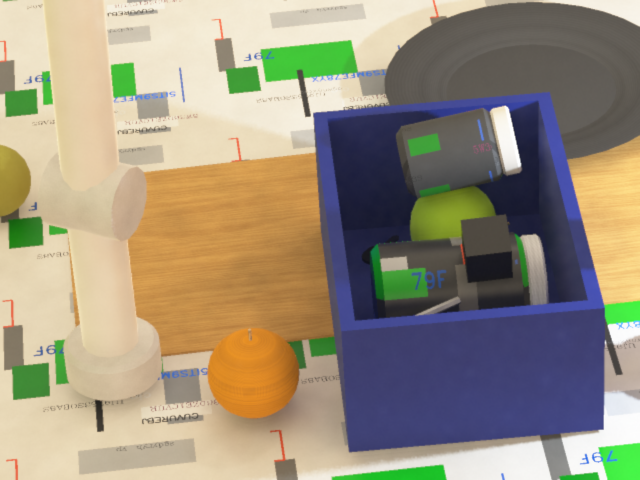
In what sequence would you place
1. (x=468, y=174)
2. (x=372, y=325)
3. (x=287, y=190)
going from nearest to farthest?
(x=372, y=325)
(x=468, y=174)
(x=287, y=190)

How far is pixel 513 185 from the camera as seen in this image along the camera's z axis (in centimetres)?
239.2

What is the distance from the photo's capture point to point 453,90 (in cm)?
257.3

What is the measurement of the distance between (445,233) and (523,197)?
130 mm

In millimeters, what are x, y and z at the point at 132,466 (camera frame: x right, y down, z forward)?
(-146, 177, 2179)

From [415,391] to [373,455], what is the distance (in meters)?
0.07

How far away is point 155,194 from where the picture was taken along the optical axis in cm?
247.1

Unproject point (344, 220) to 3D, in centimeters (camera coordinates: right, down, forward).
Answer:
(2.1, -1.7, 240.1)

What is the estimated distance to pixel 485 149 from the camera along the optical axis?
226.9cm

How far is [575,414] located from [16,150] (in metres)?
0.64

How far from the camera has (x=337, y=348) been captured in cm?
223.5

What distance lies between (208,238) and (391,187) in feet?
0.54

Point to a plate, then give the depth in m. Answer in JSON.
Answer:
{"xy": [531, 61], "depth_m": 2.605}

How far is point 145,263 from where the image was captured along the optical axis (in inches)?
94.07

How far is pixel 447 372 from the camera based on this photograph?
213.5 centimetres

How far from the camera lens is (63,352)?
2300mm

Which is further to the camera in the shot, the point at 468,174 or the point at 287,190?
the point at 287,190

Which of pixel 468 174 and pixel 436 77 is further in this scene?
pixel 436 77
